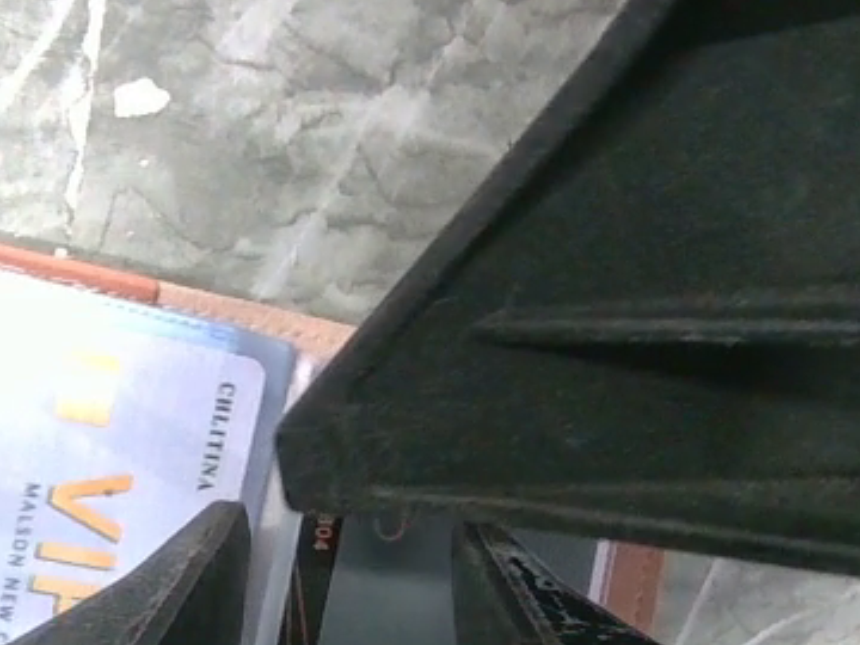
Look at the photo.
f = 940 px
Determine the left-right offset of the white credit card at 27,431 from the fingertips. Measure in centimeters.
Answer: 5.3 cm left
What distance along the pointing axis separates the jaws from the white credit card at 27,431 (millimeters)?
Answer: around 10 mm
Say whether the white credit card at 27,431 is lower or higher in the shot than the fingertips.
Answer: higher
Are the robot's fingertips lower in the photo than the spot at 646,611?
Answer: no
